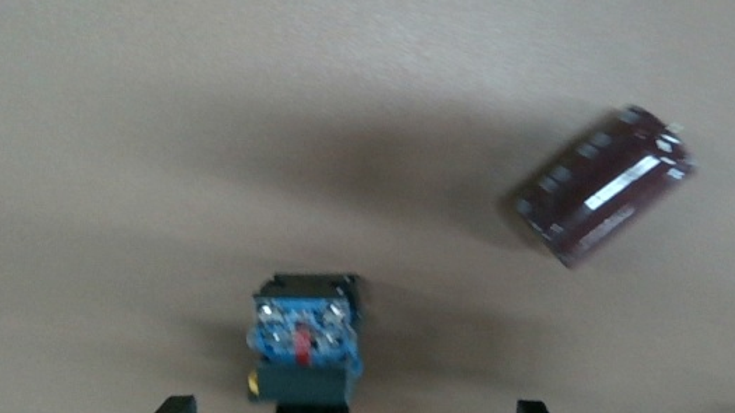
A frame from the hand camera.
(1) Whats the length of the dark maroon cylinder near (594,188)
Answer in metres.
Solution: roughly 0.052 meters
